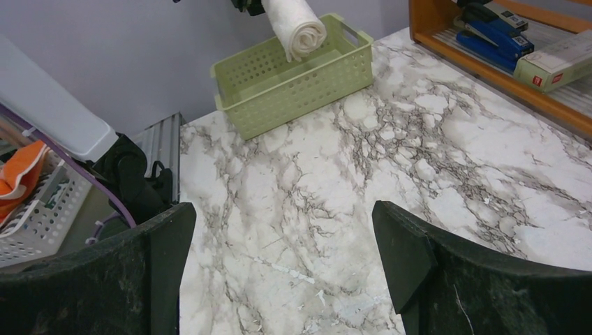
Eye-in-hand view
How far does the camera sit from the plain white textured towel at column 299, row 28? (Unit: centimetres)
The plain white textured towel sits about 47.1 cm away.
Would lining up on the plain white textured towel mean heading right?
Yes
